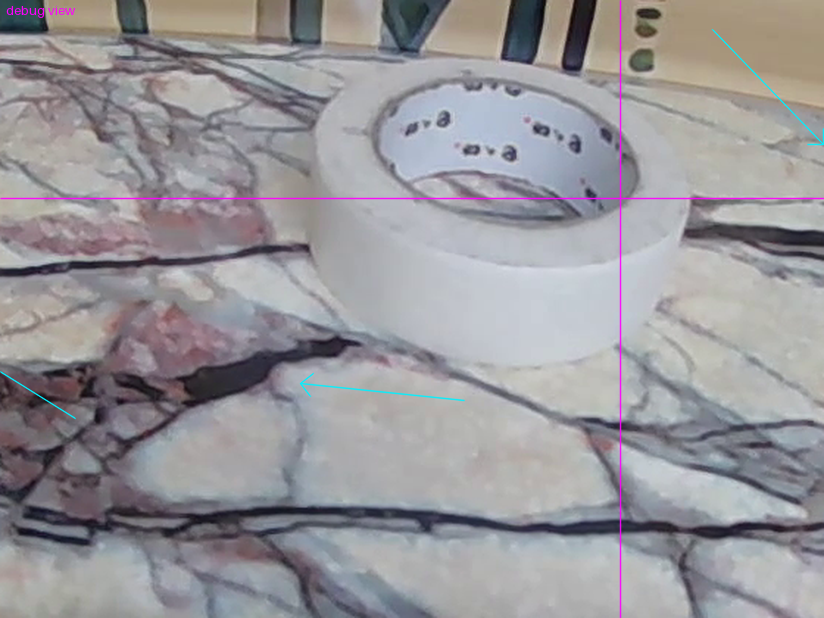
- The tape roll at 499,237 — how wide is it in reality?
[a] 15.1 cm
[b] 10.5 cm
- b
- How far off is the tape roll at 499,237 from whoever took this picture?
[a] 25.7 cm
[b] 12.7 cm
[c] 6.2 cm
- a
